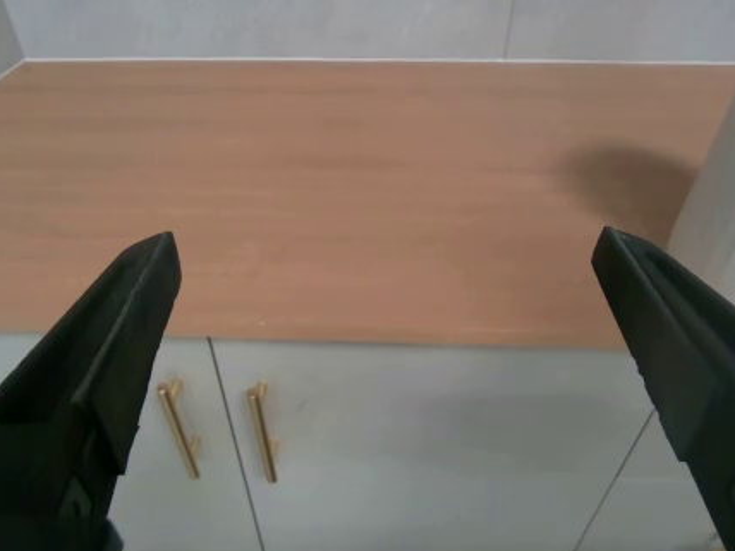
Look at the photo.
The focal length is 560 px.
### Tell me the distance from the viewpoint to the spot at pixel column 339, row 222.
0.528 m

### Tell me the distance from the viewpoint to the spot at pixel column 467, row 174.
0.607 m

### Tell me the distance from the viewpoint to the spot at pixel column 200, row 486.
0.637 m

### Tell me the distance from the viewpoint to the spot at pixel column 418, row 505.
0.657 m

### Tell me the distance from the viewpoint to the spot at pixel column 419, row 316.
0.433 m

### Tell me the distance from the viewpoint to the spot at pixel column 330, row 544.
0.751 m

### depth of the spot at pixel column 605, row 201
0.568 m

